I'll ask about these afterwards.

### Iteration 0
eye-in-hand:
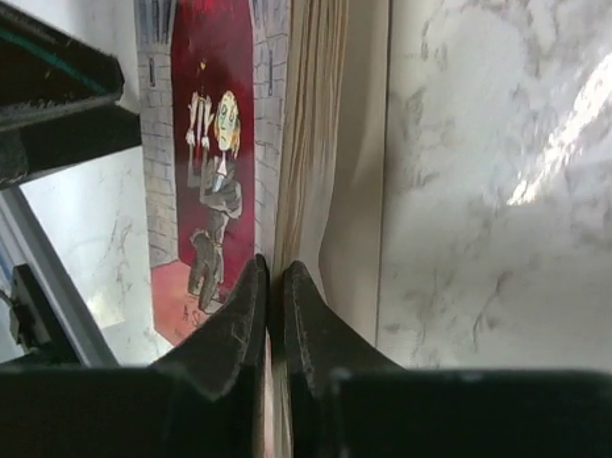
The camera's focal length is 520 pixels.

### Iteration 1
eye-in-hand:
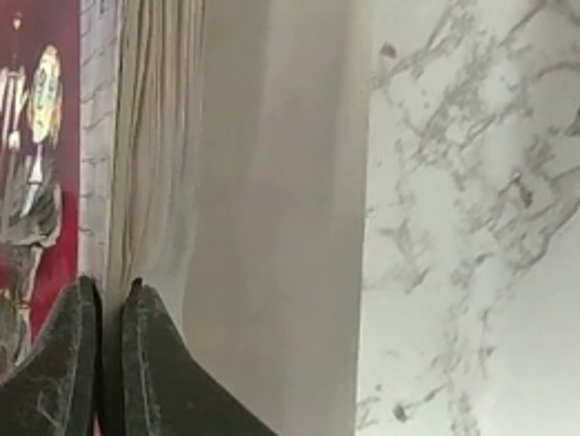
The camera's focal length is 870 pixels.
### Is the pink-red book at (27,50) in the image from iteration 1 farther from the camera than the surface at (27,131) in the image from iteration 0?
No

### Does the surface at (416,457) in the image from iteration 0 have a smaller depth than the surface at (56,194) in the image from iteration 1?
Yes

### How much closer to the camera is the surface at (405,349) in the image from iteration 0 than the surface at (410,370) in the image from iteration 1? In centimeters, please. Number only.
20.5

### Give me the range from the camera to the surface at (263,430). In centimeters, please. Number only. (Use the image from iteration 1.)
8.8

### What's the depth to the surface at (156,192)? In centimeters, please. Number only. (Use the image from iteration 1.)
14.0

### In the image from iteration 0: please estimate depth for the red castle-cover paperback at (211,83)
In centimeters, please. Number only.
16.8

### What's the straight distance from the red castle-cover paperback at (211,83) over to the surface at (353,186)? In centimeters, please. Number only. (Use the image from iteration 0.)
6.2

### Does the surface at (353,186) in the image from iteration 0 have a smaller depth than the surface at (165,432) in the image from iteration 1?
No

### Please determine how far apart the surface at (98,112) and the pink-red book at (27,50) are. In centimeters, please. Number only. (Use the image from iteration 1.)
4.1

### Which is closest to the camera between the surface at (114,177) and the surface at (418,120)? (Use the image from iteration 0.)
surface at (418,120)

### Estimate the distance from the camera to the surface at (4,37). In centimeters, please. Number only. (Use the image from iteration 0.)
14.0

